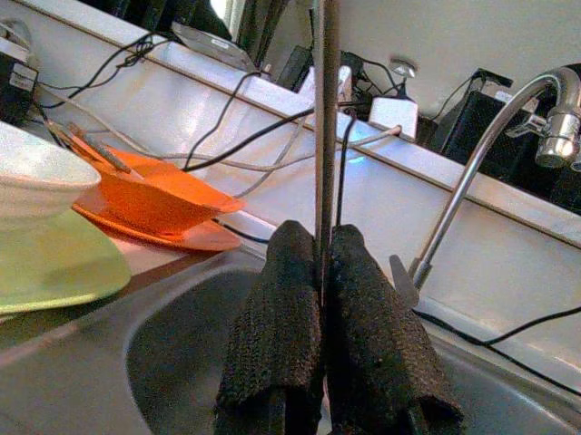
> Work out how far point (131, 309) is from the camera's viewpoint. I need it in mm. Just the number.
235
> Say how far point (54, 239) is from point (444, 238). I need it in mm. Just the number.
487
> Quick one: point (105, 74) nearer the lens than point (106, 290)? (Y/N)
N
> How far from the camera would you say point (54, 239) is (mm)? Just the number.
246
> What's farther from the viewpoint: point (444, 238) or point (64, 292)?
point (444, 238)
> Report the depth value at point (19, 76). I need it in mm. Just the number.
550
